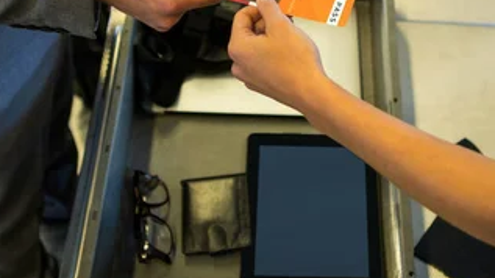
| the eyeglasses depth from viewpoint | 1.5 m. |
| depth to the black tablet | 1.5 m. |
